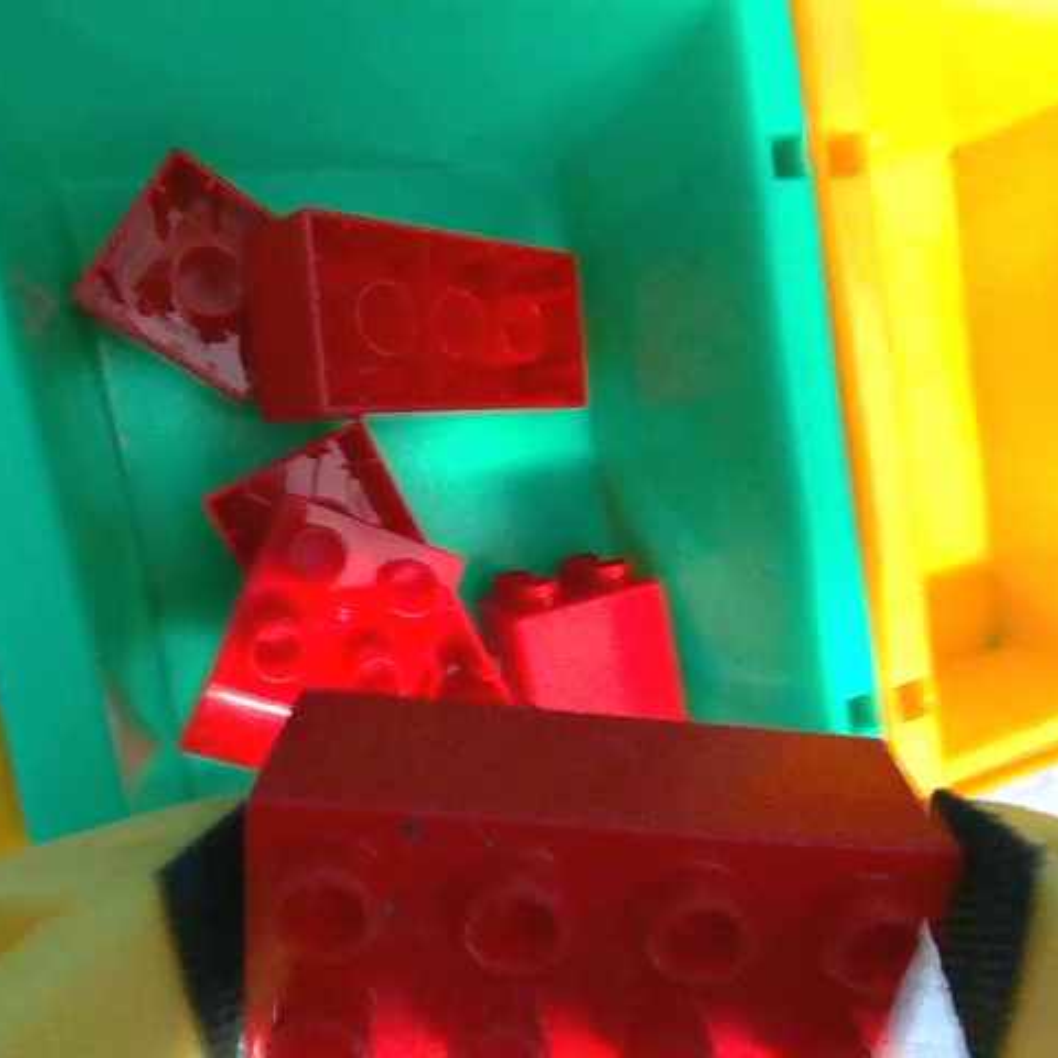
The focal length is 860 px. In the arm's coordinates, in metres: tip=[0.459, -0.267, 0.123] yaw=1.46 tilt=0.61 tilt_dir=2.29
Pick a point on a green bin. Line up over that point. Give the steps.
Green bin: at (699, 397)
Where the gripper would land: (600, 843)
Offset right in the picture ≈ 0.043 m
Offset up in the picture ≈ 0.055 m
Picture right, in the arm's axes = (cos(yaw), sin(yaw)) = (cos(1.46), sin(1.46)) = (0.111, 0.994)
Picture up, in the arm's axes = (-sin(yaw), cos(yaw)) = (-0.994, 0.111)
Move = offset right * picture right + offset up * picture up = 0.043 * (0.111, 0.994) + 0.055 * (-0.994, 0.111) = (-0.050, 0.049) m
Goal = tip + move = (0.459, -0.267) + (-0.050, 0.049) = (0.409, -0.218) m
Length of the move = sqrt((-0.050)^2 + 0.049^2) = 0.070 m
Already lined up (within 0.02 m)? 0.070 >= 0.02, so no
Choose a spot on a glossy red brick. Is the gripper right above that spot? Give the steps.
Glossy red brick: at (589, 849)
Where the gripper would land: (600, 843)
Offset right in the picture ≈ -0.008 m
Offset up in the picture ≈ 0.006 m
Picture right, in the arm's axes = (cos(yaw), sin(yaw)) = (cos(1.46), sin(1.46)) = (0.111, 0.994)
Picture up, in the arm's axes = (-sin(yaw), cos(yaw)) = (-0.994, 0.111)
Move = offset right * picture right + offset up * picture up = -0.008 * (0.111, 0.994) + 0.006 * (-0.994, 0.111) = (-0.007, -0.007) m
Goal = tip + move = (0.459, -0.267) + (-0.007, -0.007) = (0.452, -0.274) m
Length of the move = sqrt((-0.007)^2 + (-0.007)^2) = 0.010 m
Lined up (within 0.02 m)? 0.010 < 0.02, so yes
